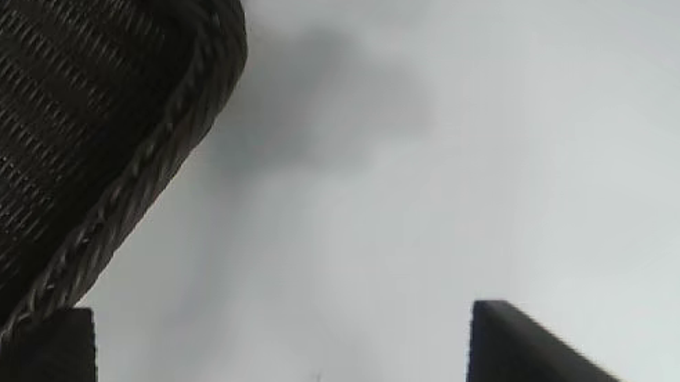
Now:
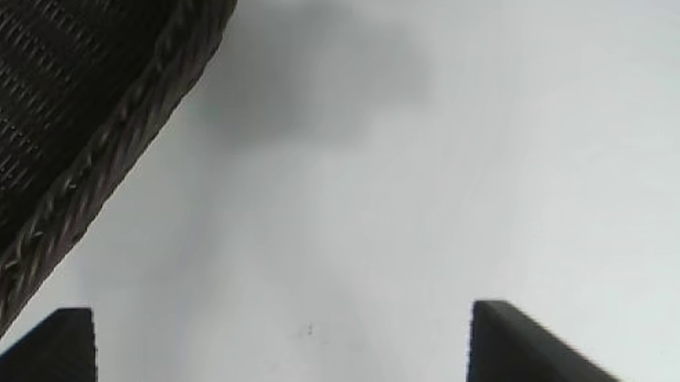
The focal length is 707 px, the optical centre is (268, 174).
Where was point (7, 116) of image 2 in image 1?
[21, 169]
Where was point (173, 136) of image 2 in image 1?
[182, 187]
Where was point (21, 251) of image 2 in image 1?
[34, 303]
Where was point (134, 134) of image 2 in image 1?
[146, 190]
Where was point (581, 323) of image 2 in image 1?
hidden
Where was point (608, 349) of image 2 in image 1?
out of view
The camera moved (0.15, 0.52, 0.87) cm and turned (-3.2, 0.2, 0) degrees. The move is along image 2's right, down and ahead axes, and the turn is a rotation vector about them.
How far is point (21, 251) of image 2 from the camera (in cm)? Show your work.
In image 1: (34, 303)
Lens distortion: small
With the camera's turn undone = (34, 303) rotated by (3.2, -0.2, 0) degrees = (33, 263)
Shift in x = 33 - 21 = 12 px
Pixels from centre = 33 - 268 = -235 px
Depth = (focal length · move right - pixels from centre · move ahead) / shift = (707 · 0.15 - (-235) · 0.87) / 12 = (106.05 - (-204.45)) / 12 = 310.5 / 12 = 25.9 cm
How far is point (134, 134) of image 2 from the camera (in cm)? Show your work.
In image 1: (146, 190)
Lens distortion: small
With the camera's turn undone = (146, 190) rotated by (3.2, -0.2, 0) degrees = (143, 150)
Shift in y = 150 - 134 = 16 px
Pixels from centre = 150 - 174 = -24 px
Depth = (focal length · move down - pixels from centre · move ahead) / shift = (707 · 0.52 - (-24) · 0.87) / 16 = (367.64 - (-20.88)) / 16 = 388.52 / 16 = 24.3 cm
